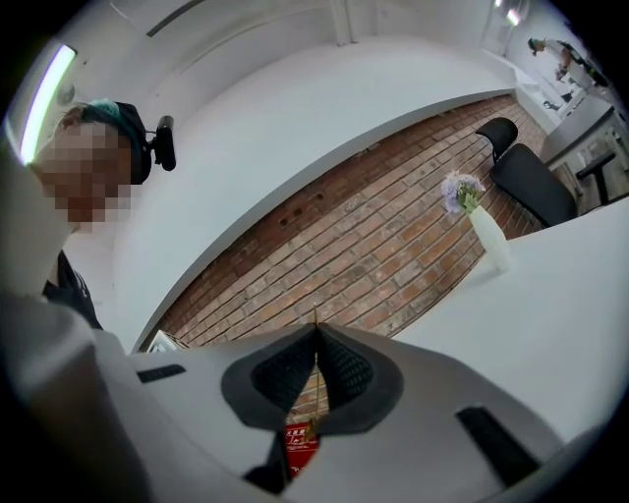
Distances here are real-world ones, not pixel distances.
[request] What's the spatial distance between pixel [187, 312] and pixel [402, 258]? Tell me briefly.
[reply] They're about 1210 millimetres apart.
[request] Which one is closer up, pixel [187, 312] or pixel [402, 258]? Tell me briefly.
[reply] Going with pixel [402, 258].
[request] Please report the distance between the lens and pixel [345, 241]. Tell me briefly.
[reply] About 578 millimetres from the camera.
